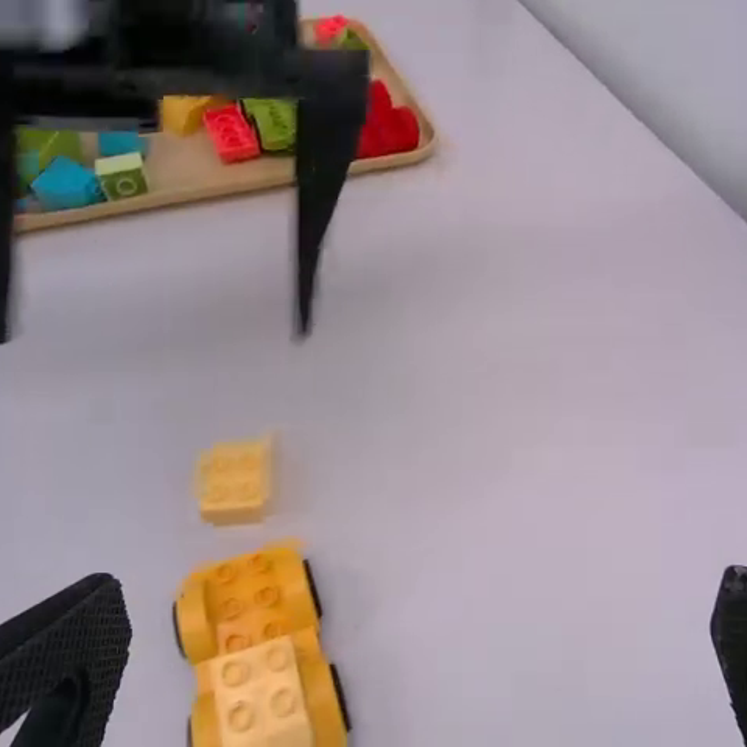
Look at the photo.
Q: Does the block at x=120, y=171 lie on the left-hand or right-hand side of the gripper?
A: My answer: left.
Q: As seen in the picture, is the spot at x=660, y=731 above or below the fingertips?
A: The spot at x=660, y=731 appears below the fingertips in the picture.
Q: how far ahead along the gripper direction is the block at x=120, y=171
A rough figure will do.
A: The block at x=120, y=171 is 0.39 m ahead.
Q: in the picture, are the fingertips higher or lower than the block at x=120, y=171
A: The fingertips are lower in the picture.
